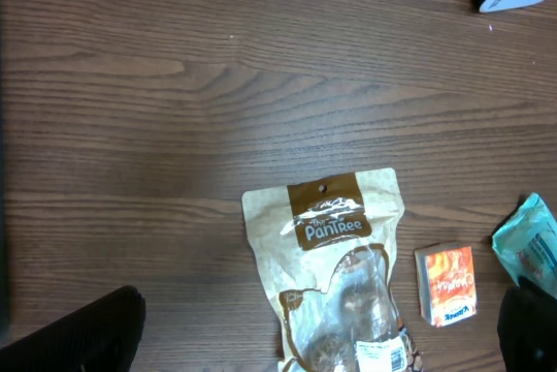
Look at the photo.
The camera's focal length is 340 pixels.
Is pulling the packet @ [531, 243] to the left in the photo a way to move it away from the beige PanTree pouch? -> no
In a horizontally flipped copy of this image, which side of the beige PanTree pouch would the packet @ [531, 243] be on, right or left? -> left
